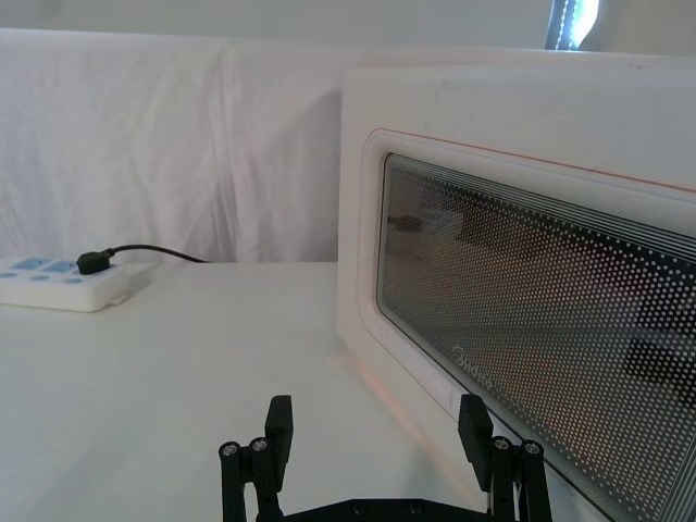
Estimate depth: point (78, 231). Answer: ~63.6 centimetres
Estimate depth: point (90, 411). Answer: ~32.7 centimetres
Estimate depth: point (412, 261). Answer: ~30.0 centimetres
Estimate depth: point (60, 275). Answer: ~48.8 centimetres
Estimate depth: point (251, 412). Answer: ~33.1 centimetres
